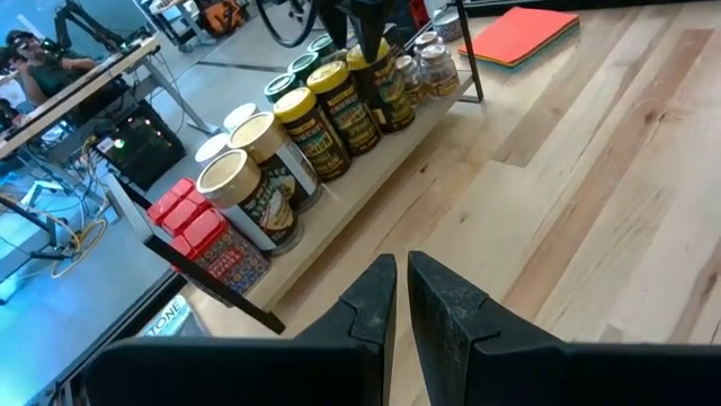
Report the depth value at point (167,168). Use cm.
296.5cm.

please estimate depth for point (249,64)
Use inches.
148.8in.

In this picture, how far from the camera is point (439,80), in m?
0.455m.

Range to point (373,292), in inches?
3.1in.

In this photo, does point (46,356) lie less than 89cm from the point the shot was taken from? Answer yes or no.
No.

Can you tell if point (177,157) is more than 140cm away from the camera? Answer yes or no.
Yes.

